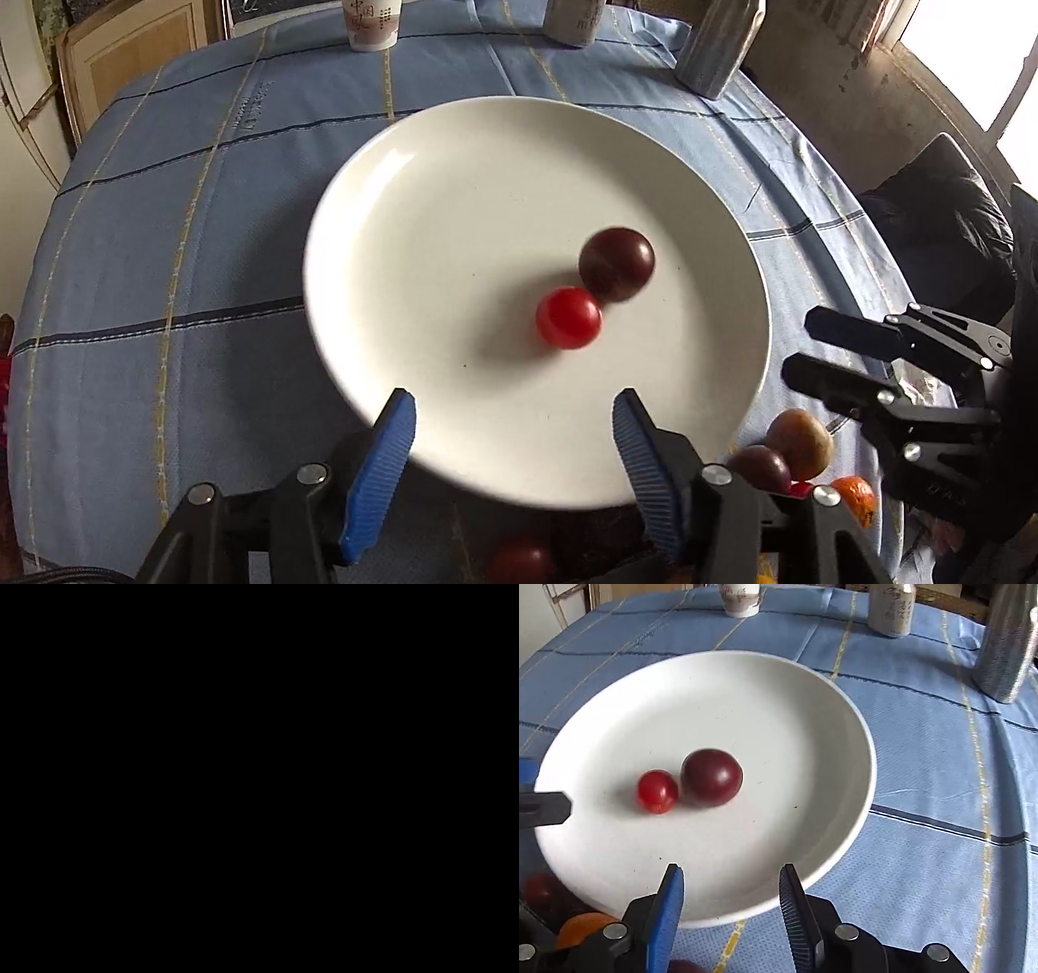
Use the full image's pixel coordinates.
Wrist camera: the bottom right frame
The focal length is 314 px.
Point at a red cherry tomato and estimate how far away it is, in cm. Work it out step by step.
Location: (657, 792)
Edge pixels: (657, 770), (657, 814)
Span in pixels = 814 - 770 = 44 px
True span ≈ 3.0 cm
Distance = focal length * true span / span in pixels = 314 * 3.0 / 44 = 21.4 cm
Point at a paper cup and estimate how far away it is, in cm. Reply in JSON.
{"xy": [739, 586], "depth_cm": 38.6}
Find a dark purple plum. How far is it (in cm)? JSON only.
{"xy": [712, 776], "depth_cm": 19.5}
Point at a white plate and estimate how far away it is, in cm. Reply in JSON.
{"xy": [730, 691], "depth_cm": 28.7}
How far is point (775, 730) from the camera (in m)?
0.254
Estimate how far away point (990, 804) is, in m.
0.192
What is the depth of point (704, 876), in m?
0.186
